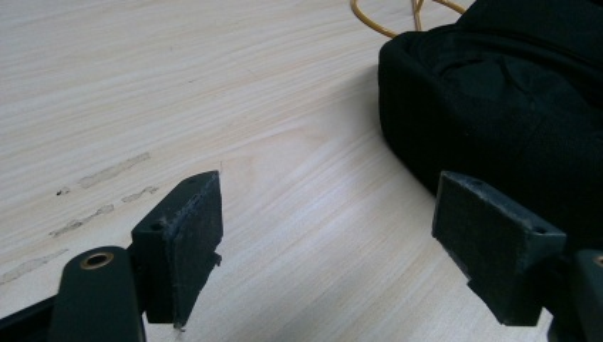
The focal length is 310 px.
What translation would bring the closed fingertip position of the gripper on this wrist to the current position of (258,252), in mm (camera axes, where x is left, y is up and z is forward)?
(32, -35, 47)

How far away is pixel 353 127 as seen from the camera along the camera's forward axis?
23.3 cm

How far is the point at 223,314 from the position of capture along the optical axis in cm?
14.0

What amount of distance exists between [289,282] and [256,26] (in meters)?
0.264

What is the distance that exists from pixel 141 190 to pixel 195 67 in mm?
126

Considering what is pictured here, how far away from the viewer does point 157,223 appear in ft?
0.228

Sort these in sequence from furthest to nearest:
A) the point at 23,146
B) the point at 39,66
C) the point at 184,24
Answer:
the point at 184,24 > the point at 39,66 > the point at 23,146

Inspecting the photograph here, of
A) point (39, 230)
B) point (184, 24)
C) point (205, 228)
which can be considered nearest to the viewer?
point (205, 228)

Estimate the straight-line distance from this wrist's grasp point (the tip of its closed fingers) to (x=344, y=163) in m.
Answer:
0.098

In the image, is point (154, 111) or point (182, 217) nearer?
point (182, 217)

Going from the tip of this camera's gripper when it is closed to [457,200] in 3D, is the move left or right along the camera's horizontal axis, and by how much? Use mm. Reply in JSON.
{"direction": "right", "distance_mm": 35}

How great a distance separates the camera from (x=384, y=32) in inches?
13.32

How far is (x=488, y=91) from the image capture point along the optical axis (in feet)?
0.759

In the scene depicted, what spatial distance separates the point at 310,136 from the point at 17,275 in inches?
6.85

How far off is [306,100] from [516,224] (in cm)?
19.6

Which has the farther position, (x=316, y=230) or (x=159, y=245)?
(x=316, y=230)

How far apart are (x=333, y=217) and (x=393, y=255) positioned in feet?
0.127

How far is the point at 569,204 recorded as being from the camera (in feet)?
0.481

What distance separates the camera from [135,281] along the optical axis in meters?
0.060

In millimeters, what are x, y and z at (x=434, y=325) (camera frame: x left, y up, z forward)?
(-64, -74, 147)

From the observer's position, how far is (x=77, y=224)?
0.158 m

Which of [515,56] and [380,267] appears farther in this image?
[515,56]

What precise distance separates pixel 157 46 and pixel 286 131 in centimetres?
15.1

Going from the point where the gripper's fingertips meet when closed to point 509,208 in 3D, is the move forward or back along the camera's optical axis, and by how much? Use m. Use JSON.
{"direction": "back", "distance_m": 0.040}

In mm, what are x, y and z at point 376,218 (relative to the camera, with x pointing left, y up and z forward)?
(-44, -28, 183)

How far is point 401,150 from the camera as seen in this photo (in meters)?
0.213

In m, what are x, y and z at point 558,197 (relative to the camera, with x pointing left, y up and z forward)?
(-0.124, -0.013, 0.148)
